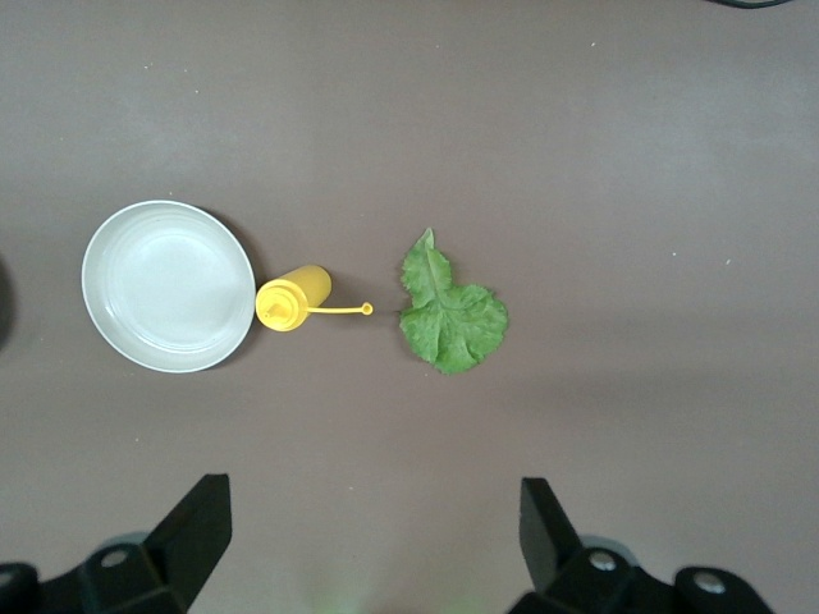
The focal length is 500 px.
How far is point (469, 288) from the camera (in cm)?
57.0
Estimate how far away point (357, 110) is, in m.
0.542
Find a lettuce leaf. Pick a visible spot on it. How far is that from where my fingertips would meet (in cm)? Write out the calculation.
Where the fingertips would meet: at (380, 489), depth ≈ 16.4 cm
Lettuce leaf: at (453, 325), depth ≈ 58.0 cm
Forward = object depth − fingertip depth = 58.0 − 16.4 = 41.6 cm
Right of the fingertips ≈ 5.9 cm
Down from the fingertips ≈ -4.0 cm
Distance = √(forward² + right² + down²) = √(41.6² + 5.9² + (-4.0)²) = 42.2 cm
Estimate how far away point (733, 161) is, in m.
0.550
